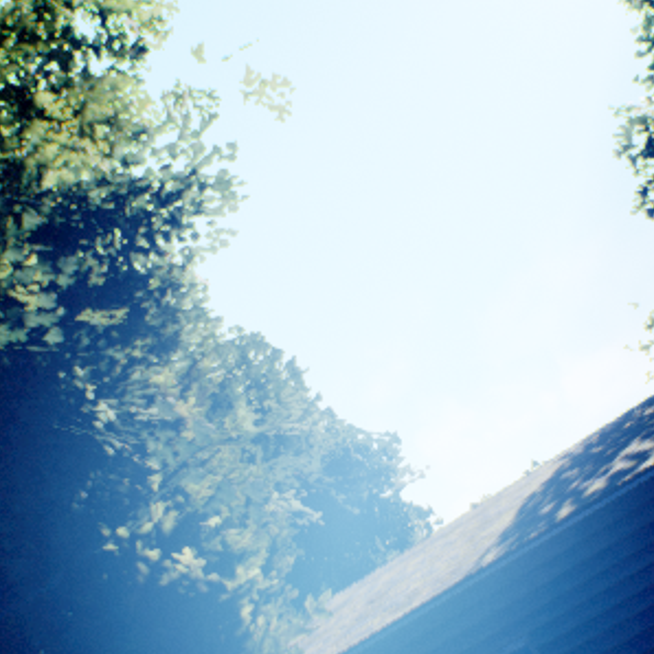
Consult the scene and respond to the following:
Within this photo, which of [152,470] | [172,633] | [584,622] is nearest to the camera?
[584,622]

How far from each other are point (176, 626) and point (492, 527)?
630 cm

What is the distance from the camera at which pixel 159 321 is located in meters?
17.6

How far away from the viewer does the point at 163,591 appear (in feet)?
39.2

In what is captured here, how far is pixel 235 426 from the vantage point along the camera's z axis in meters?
15.9

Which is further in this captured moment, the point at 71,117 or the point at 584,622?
the point at 71,117

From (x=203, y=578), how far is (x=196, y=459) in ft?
7.29

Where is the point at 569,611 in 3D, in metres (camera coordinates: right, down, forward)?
(3.35, 3.92, 8.99)

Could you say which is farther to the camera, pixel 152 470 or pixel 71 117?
pixel 152 470

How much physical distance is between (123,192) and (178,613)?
348 inches

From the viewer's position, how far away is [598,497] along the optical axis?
8142mm

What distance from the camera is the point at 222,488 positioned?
1362cm

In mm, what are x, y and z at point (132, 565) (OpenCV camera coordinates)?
(-3299, 4076, 11701)

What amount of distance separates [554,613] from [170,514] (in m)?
7.26

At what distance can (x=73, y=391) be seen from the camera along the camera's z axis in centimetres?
1280

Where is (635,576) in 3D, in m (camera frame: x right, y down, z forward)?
(4.15, 3.34, 8.77)

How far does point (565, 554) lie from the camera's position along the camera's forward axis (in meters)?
9.28

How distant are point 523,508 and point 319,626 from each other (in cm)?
471

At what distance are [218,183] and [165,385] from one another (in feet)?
16.3

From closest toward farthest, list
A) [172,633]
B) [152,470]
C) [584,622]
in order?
[584,622] → [172,633] → [152,470]

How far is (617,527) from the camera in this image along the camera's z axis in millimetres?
9085

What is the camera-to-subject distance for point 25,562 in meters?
12.3
